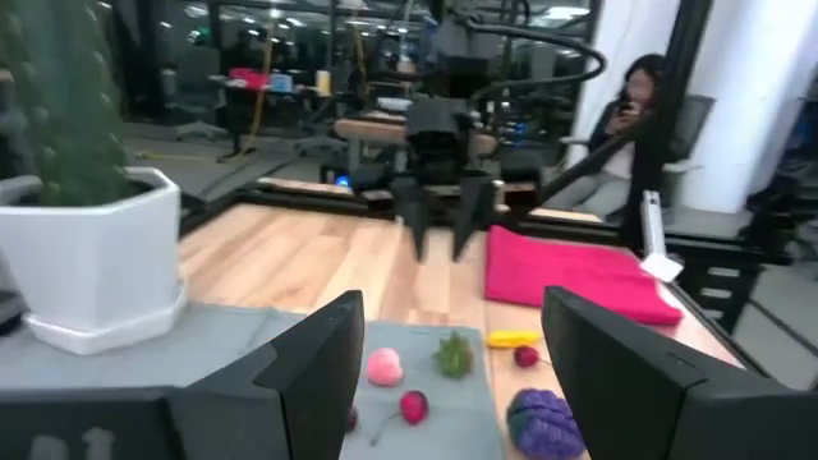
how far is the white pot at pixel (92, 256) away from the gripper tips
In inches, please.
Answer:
13.8
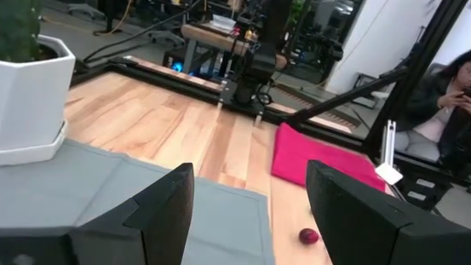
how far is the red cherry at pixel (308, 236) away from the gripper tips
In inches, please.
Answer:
12.1
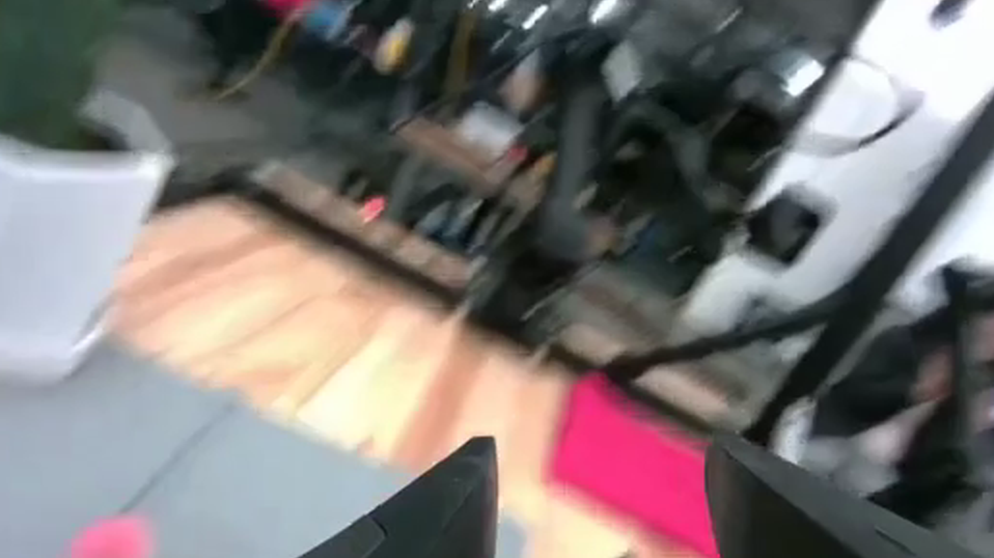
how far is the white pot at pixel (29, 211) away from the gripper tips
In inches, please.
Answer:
13.0
